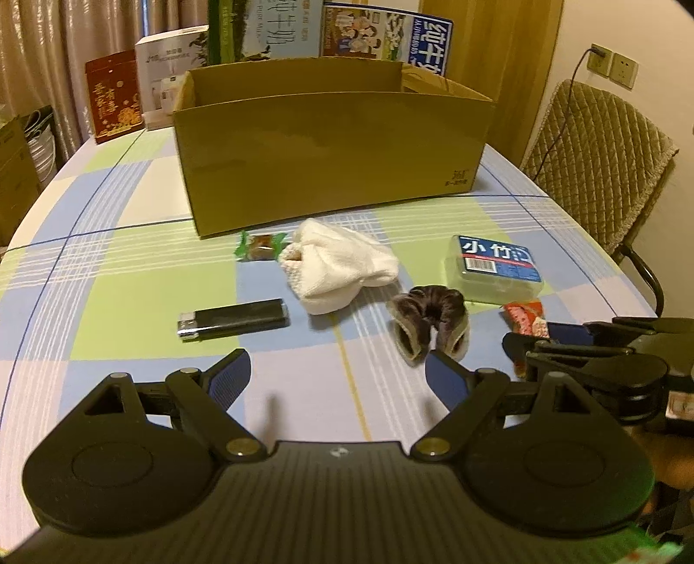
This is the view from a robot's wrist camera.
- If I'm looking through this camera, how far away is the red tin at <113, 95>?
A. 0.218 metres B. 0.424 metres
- B. 0.424 metres
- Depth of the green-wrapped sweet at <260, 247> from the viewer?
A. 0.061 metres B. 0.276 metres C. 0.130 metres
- B. 0.276 metres
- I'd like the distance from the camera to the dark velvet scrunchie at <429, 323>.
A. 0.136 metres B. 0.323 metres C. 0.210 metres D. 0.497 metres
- C. 0.210 metres
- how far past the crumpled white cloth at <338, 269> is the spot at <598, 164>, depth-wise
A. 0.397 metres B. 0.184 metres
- A. 0.397 metres
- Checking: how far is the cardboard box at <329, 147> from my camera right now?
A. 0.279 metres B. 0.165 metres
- A. 0.279 metres
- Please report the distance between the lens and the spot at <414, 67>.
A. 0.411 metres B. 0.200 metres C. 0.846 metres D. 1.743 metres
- A. 0.411 metres
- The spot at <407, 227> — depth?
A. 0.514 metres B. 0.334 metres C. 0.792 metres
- B. 0.334 metres
